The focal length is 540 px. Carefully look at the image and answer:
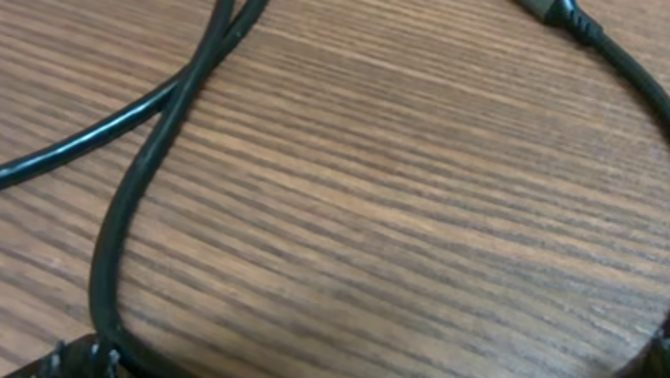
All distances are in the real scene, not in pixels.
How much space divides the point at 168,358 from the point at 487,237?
0.239 ft

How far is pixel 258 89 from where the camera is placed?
15.2 centimetres

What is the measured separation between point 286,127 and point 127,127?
0.041 m

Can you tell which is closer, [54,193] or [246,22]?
[54,193]

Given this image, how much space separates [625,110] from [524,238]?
0.177 ft

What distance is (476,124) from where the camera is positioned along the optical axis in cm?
14.2

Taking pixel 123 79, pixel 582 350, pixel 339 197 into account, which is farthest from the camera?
pixel 123 79

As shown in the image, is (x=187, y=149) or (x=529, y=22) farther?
(x=529, y=22)

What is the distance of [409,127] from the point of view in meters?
0.143

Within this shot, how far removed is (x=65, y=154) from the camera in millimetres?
139

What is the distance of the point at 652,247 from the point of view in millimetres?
119

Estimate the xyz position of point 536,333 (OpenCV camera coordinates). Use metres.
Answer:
(0.042, 0.030, 0.110)

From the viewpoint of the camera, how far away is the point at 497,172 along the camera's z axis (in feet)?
0.437

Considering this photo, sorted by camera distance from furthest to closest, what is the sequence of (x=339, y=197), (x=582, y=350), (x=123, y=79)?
1. (x=123, y=79)
2. (x=339, y=197)
3. (x=582, y=350)

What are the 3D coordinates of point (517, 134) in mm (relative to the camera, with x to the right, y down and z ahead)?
(49, -15, 140)

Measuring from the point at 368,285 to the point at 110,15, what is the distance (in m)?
0.119

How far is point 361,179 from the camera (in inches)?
5.27

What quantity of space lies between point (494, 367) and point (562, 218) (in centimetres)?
4.1

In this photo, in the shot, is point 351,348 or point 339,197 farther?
point 339,197

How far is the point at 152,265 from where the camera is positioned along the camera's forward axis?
0.123 m

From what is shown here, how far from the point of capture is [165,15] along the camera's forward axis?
17.1 cm

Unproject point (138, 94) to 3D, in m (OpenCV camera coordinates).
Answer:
(-0.053, -0.026, 0.153)
